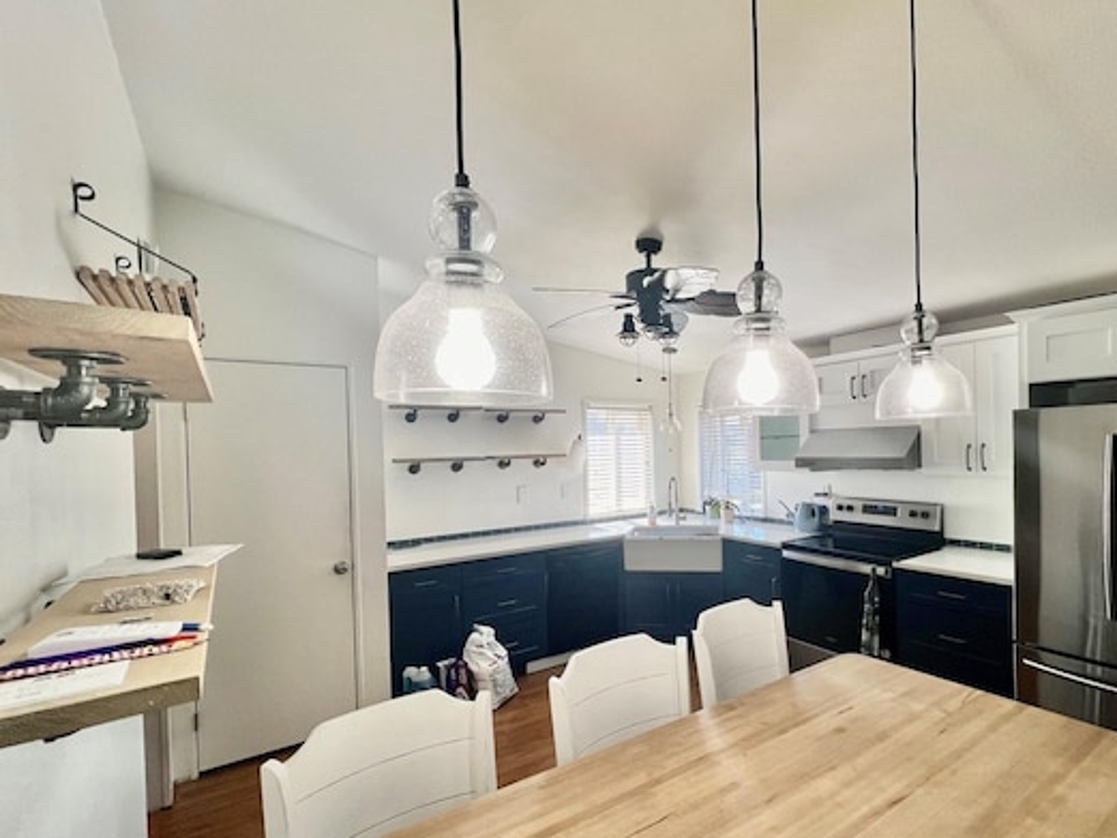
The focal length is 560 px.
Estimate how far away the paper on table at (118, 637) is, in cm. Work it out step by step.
Edges: (26, 651), (208, 623)
Real size ≈ 23.8 cm
Apparent size = sqrt((208 - 26)^2 + (651 - 623)^2) = 184 px
Distance from the camera = focal length * real size / apparent size = 560 * 23.8 / 184 = 72.4 cm
